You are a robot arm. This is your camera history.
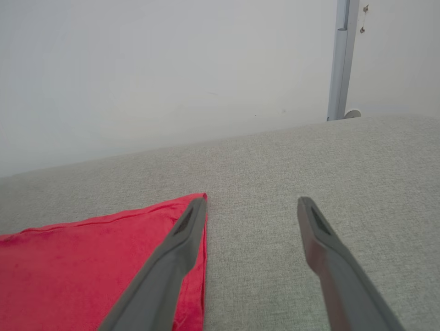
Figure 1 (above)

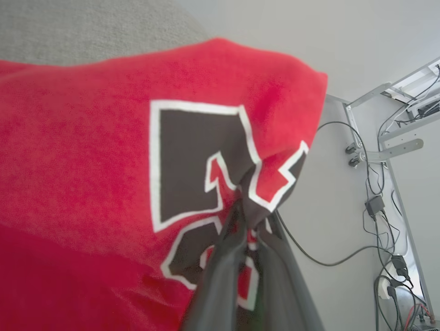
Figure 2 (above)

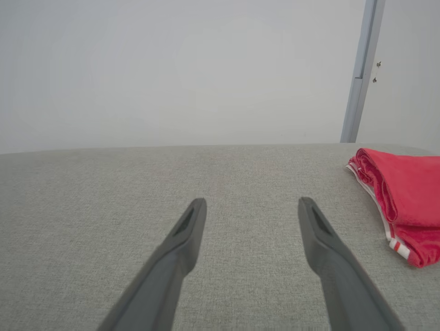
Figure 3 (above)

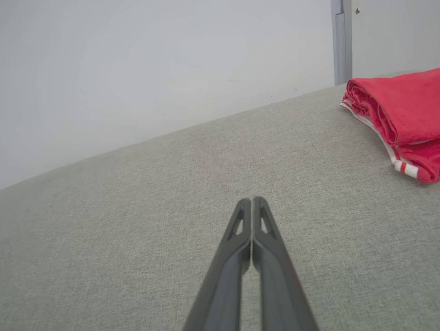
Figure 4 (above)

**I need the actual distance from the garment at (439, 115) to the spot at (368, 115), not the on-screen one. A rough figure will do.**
Roughly 7 cm.

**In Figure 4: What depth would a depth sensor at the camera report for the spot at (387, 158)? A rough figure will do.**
Roughly 21 cm.

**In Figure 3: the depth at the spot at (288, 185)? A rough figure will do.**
Roughly 30 cm.

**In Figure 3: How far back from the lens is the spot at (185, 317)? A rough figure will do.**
Roughly 18 cm.

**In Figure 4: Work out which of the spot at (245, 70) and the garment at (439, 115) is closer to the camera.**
The garment at (439, 115).

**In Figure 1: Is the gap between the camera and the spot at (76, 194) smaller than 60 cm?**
Yes.

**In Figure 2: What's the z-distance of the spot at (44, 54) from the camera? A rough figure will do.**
Roughly 18 cm.

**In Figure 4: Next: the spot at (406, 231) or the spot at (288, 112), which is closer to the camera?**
The spot at (406, 231).

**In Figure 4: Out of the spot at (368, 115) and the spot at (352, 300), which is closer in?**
The spot at (352, 300).

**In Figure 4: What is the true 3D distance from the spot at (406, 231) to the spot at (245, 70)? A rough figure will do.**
Roughly 50 cm.

